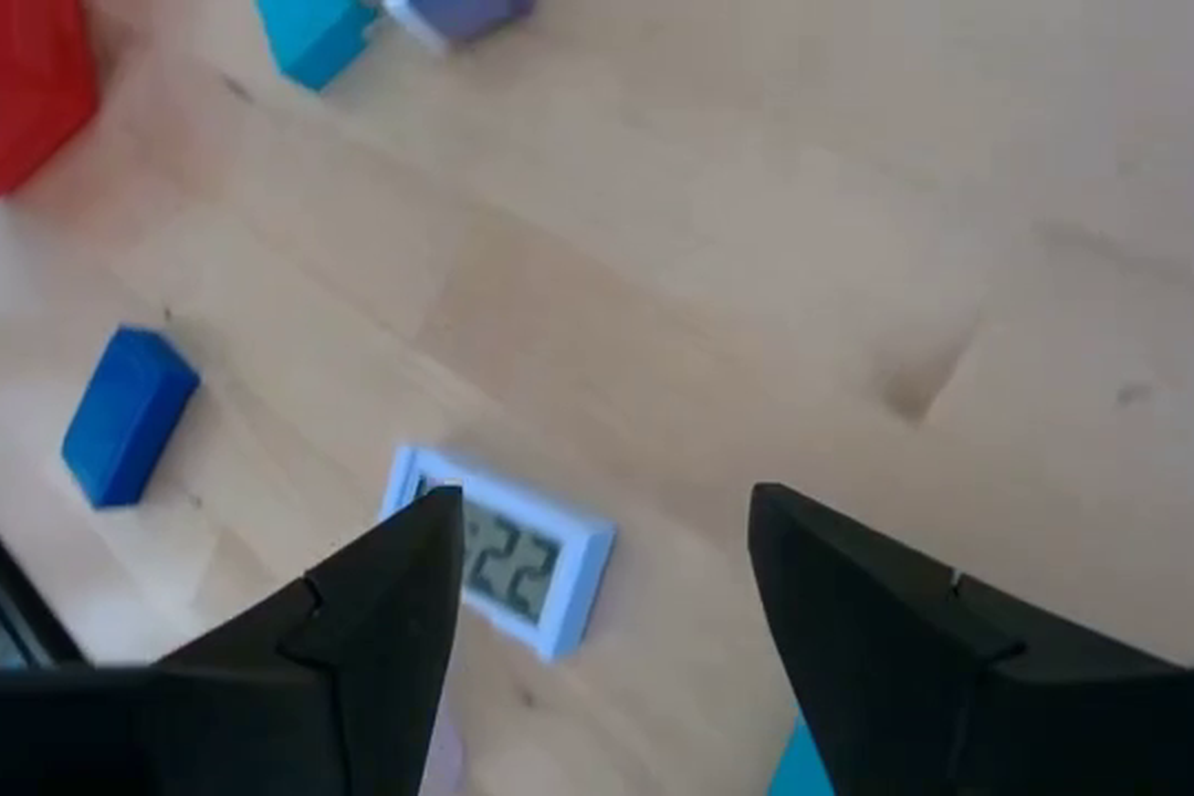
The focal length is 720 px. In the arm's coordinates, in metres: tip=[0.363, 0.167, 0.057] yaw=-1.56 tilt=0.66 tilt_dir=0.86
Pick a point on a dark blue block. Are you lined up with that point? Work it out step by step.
Dark blue block: pixel (144, 379)
Going straight down, the gripper lands at: (744, 492)
Gap right in the picture ≈ -0.210 m
Gap up in the picture ≈ 0.033 m
Picture right, in the arm's axes = (cos(yaw), sin(yaw)) = (cos(-1.56), sin(-1.56)) = (0.011, -1.000)
Picture up, in the arm's axes = (-sin(yaw), cos(yaw)) = (1.000, 0.011)
Move = gap right × picture right + gap up × picture up = -0.210 × (0.011, -1.000) + 0.033 × (1.000, 0.011) = (0.031, 0.210) m
Goal = tip + move = (0.363, 0.167) + (0.031, 0.210) = (0.394, 0.377) m
Length of the move = √(0.031² + 0.210²) = 0.212 m
Lined up (within 0.02 m)? 0.212 ≥ 0.02, so no
